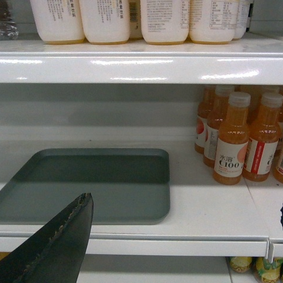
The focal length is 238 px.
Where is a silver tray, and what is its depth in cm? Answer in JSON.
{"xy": [89, 183], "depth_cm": 52.7}
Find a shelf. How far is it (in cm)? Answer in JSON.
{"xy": [218, 206], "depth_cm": 46.5}
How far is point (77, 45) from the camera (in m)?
0.308
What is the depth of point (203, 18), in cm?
29.8
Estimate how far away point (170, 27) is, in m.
0.298
